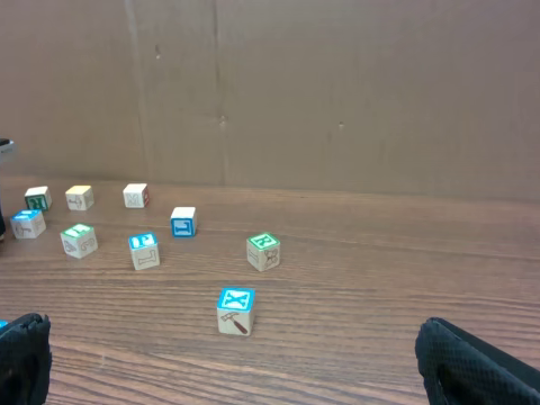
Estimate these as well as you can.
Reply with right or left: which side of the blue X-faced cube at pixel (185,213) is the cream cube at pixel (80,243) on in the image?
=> Left.
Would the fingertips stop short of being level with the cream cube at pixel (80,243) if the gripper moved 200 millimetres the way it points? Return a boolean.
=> True
